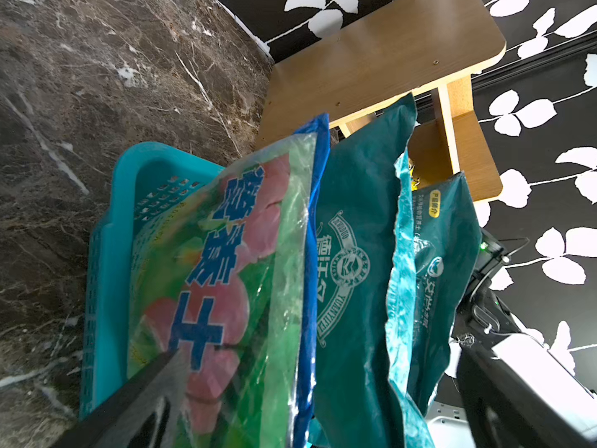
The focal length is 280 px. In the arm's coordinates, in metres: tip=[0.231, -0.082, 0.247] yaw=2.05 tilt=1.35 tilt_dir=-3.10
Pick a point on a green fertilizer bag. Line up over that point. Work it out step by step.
Green fertilizer bag: at (370, 420)
Spot straight below the gripper: (272, 368)
Offset right in the picture ≈ 0.054 m
Offset up in the picture ≈ -0.016 m
Picture right, in the arm's axes = (cos(yaw), sin(yaw)) = (cos(2.05), sin(2.05)) = (-0.461, 0.887)
Picture up, in the arm's axes = (-sin(yaw), cos(yaw)) = (-0.887, -0.461)
Move = offset right × picture right + offset up × picture up = 0.054 × (-0.461, 0.887) + (-0.016) × (-0.887, -0.461) = (-0.011, 0.055) m
Goal = tip + move = (0.231, -0.082) + (-0.011, 0.055) = (0.220, -0.027) m
Distance to move = √((-0.011)² + 0.055²) = 0.056 m
Lined up before moving (within 0.02 m)? 0.056 ≥ 0.02, so no
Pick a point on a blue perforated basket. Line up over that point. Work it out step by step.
Blue perforated basket: at (158, 174)
Spot straight below the gripper: (272, 368)
Offset right in the picture ≈ -0.009 m
Offset up in the picture ≈ 0.128 m
Picture right, in the arm's axes = (cos(yaw), sin(yaw)) = (cos(2.05), sin(2.05)) = (-0.461, 0.887)
Picture up, in the arm's axes = (-sin(yaw), cos(yaw)) = (-0.887, -0.461)
Move = offset right × picture right + offset up × picture up = -0.009 × (-0.461, 0.887) + 0.128 × (-0.887, -0.461) = (-0.109, -0.067) m
Goal = tip + move = (0.231, -0.082) + (-0.109, -0.067) = (0.122, -0.149) m
Distance to move = √((-0.109)² + (-0.067)²) = 0.128 m
Lined up before moving (within 0.02 m)? 0.128 ≥ 0.02, so no
